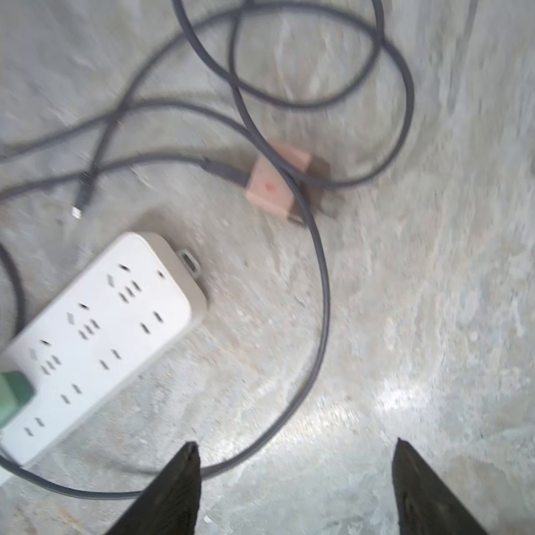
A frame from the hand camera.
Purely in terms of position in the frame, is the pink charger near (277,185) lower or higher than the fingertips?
higher
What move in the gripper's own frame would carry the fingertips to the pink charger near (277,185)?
left by 1.1 centimetres, up by 5.4 centimetres, forward by 13.7 centimetres
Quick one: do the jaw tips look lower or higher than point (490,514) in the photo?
higher
